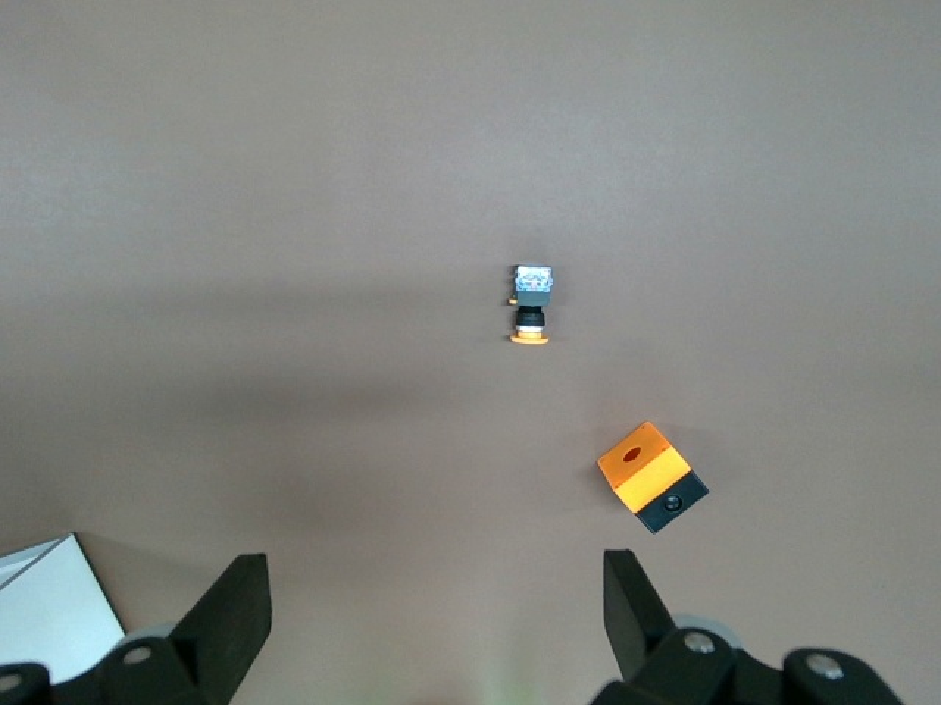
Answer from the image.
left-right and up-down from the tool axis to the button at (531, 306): 72 millimeters to the right / 61 millimeters up.
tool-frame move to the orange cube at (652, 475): 186 millimeters to the right / 101 millimeters down / 373 millimeters forward.
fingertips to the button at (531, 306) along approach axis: 418 millimeters.
